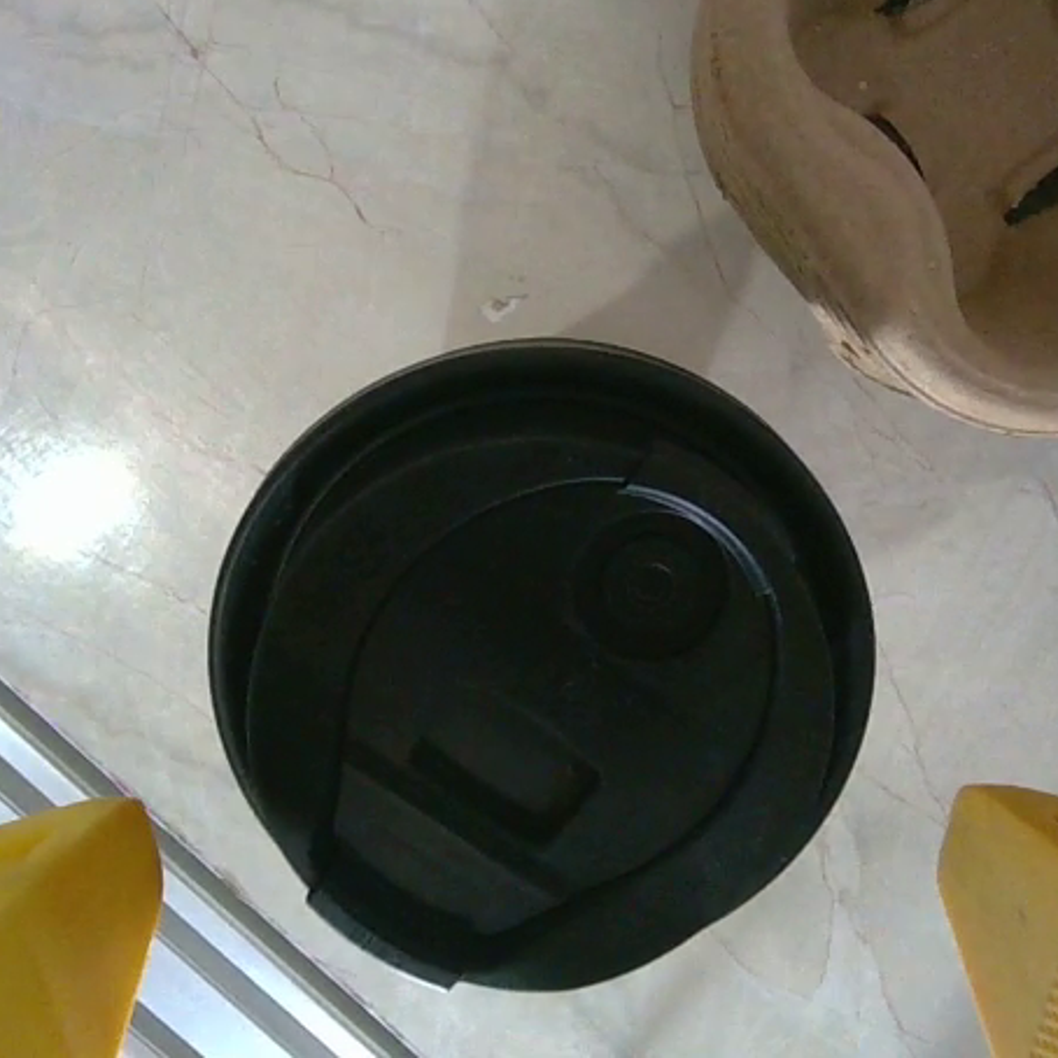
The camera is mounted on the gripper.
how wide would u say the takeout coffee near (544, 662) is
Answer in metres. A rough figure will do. 0.08
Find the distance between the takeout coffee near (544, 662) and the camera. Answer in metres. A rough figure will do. 0.11
